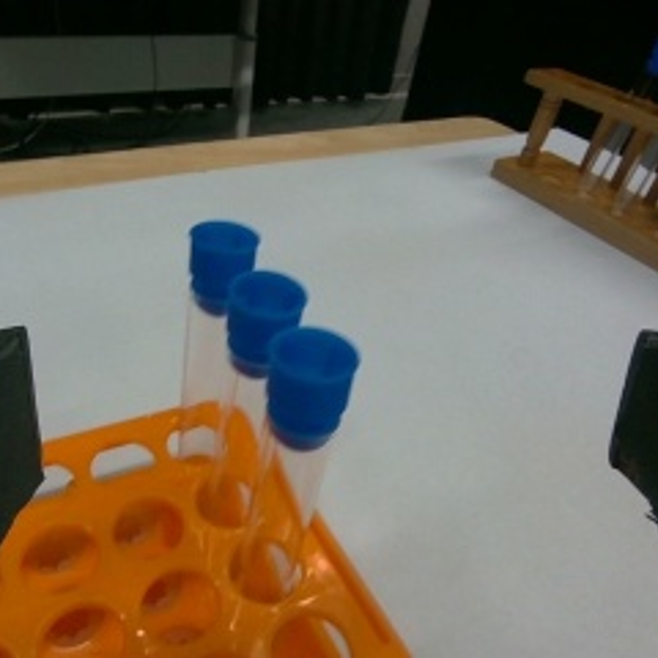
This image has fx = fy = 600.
1. Judging by the image, how wide do you think the blue cap seen at (313, 360) is? Tell me briefly.
Probably around 15 mm.
2. How big is the blue cap seen at (313, 360) along its longest side? Tell me briefly.
It comes to about 23 mm.
